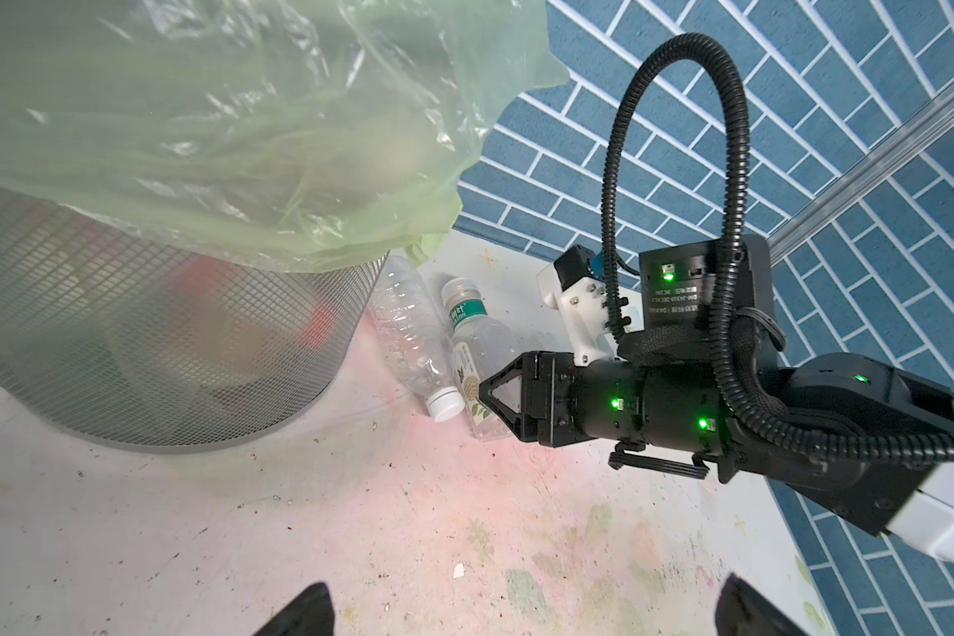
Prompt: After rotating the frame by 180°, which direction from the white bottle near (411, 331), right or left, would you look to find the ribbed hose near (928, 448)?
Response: Left.

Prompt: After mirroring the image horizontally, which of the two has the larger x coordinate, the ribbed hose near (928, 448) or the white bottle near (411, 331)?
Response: The white bottle.

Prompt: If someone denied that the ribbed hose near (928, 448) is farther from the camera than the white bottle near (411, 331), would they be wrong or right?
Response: Right.

